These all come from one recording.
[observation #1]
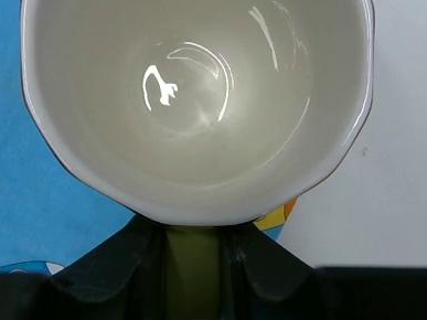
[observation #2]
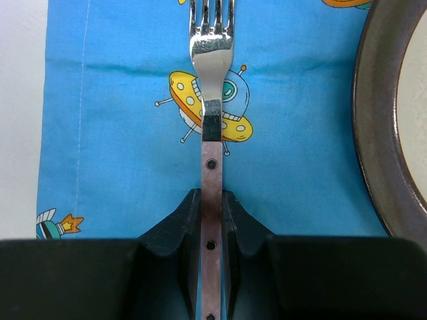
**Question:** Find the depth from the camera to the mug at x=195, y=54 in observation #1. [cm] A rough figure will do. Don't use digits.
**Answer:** twelve centimetres

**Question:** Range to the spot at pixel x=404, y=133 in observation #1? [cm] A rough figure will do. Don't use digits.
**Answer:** twenty-three centimetres

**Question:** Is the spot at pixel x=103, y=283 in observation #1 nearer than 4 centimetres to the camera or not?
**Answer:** no

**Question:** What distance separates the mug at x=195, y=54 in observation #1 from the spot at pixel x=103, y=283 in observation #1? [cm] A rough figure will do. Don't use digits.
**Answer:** seven centimetres

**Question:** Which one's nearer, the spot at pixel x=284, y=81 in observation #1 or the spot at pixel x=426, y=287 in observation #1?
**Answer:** the spot at pixel x=426, y=287 in observation #1

